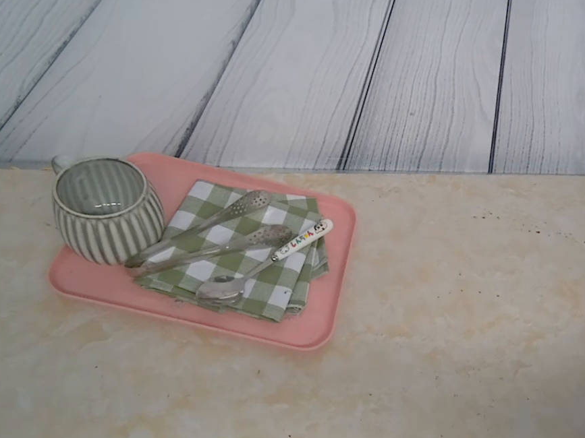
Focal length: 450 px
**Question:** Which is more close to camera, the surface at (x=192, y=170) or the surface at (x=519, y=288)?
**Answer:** the surface at (x=519, y=288)

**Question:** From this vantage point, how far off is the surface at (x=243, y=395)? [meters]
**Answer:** 0.425 m

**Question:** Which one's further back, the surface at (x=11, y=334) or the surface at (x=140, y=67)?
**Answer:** the surface at (x=140, y=67)

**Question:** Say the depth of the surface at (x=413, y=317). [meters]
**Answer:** 0.488 m

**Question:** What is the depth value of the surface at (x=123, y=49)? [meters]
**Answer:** 0.536 m

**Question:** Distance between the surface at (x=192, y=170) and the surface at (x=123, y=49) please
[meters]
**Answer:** 0.137 m

